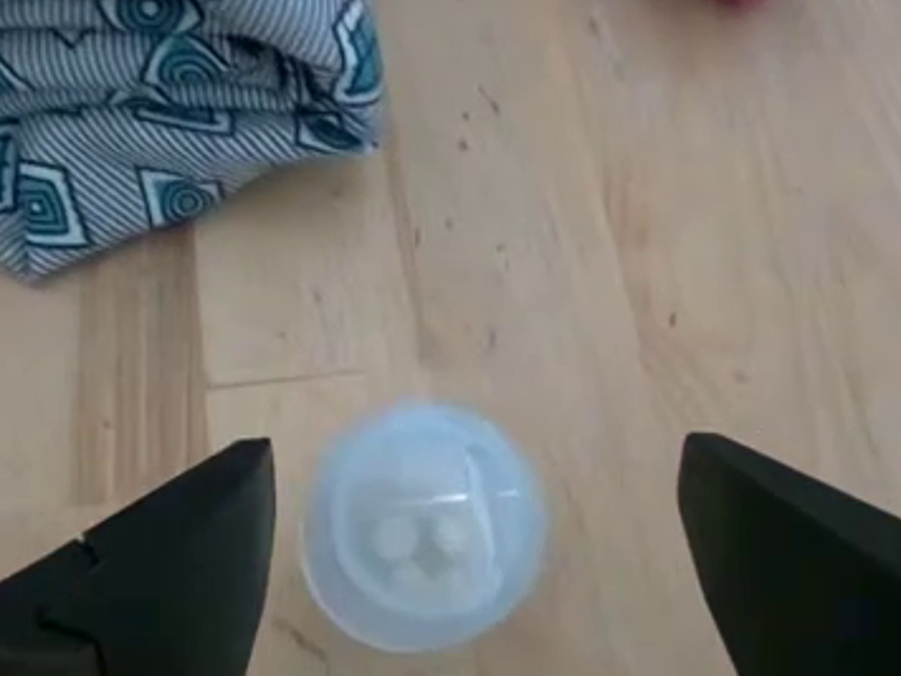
Please say distance from gripper finger tip until the small white bottle. 0.4 inches
